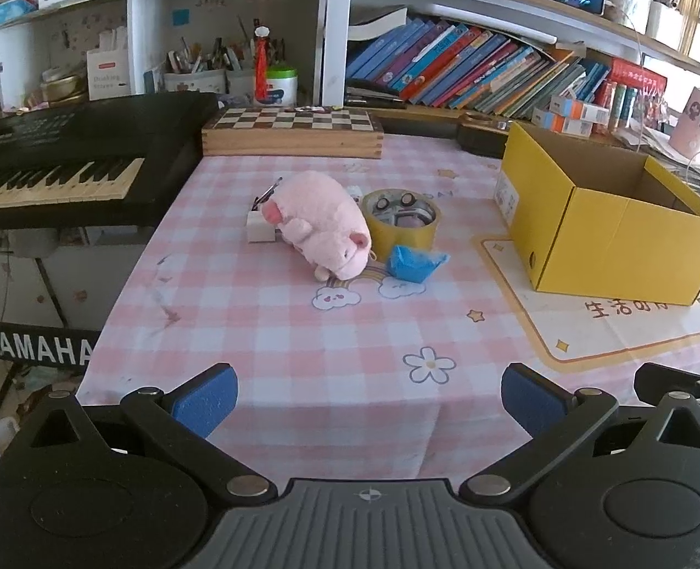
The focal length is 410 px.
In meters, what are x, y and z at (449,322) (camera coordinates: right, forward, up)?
(0.085, 0.342, -0.032)

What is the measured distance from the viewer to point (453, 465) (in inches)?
13.05

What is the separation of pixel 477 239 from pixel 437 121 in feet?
1.320

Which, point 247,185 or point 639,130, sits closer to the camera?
point 247,185

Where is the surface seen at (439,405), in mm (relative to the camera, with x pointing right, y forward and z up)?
(63, 281, -87)

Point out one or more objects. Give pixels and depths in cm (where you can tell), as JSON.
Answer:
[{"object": "yellow tape roll", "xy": [401, 224], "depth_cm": 40.2}, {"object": "pink plush pig", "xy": [323, 226], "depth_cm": 34.8}, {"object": "open yellow cardboard box", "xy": [611, 223], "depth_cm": 32.3}, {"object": "black keyboard", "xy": [43, 168], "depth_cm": 52.0}, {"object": "white block", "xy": [261, 227]}, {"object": "wooden chessboard box", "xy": [294, 129], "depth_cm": 58.7}]

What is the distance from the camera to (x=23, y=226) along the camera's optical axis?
0.459m

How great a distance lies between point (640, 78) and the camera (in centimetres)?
75.3

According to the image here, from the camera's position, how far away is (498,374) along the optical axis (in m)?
0.298

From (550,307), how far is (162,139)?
57.7 cm

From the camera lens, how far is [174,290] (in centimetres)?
34.8

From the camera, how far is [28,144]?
1.809 feet

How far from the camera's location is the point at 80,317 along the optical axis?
1052 millimetres

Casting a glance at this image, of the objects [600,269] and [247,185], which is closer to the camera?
[600,269]

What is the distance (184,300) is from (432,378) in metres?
0.218

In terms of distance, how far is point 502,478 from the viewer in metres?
0.061

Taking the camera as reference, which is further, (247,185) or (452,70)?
(452,70)

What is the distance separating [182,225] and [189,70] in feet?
1.762
